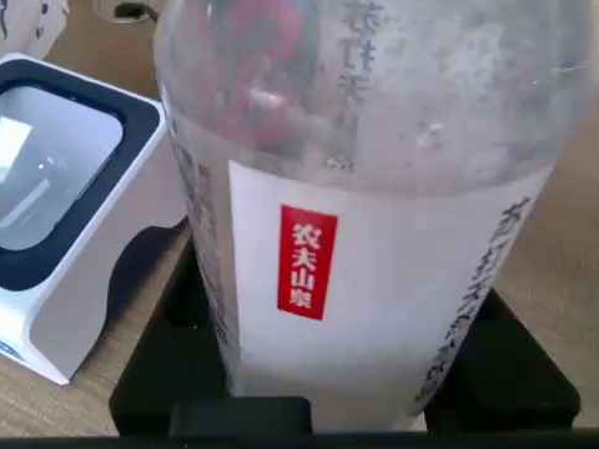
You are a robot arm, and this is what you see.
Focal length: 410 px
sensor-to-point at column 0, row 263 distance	6.0 inches
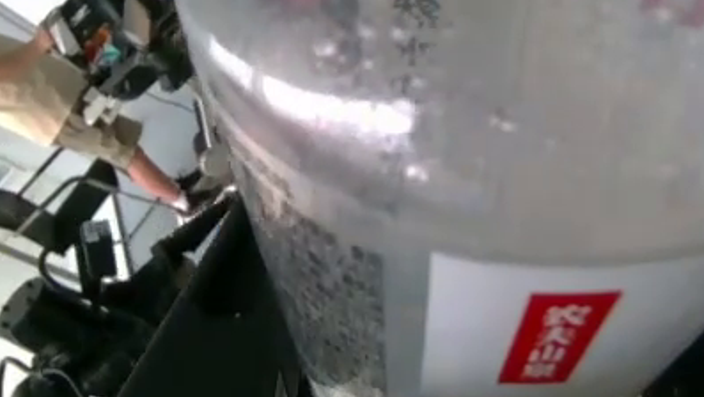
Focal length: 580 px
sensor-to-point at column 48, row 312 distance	21.2 inches
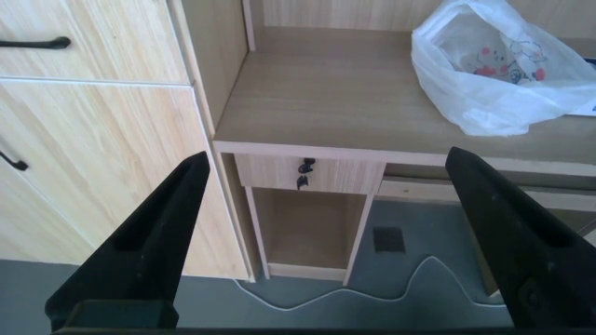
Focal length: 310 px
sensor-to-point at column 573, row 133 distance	21.6 inches
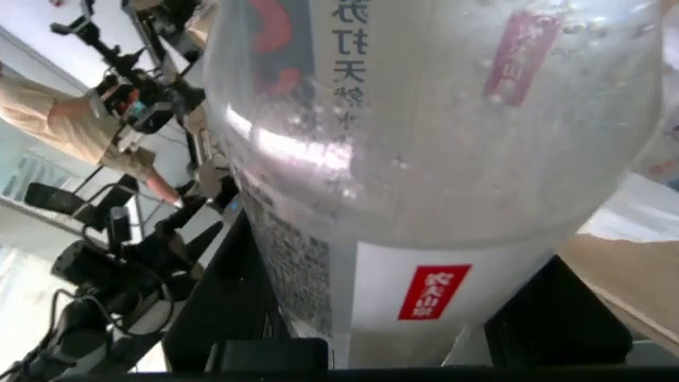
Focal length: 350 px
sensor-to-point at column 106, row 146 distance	74.4 inches
